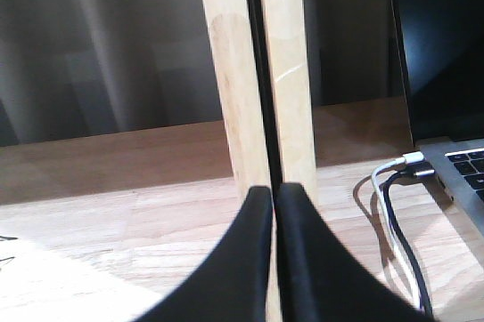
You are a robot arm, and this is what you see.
If the end effector travels 80 centimeters straight along where it's pointed, does it stop short of the laptop at (481,18)?
Answer: No.
Sideways distance, fingertips to the laptop at (481,18)? Use cm.
Answer: right 20.2
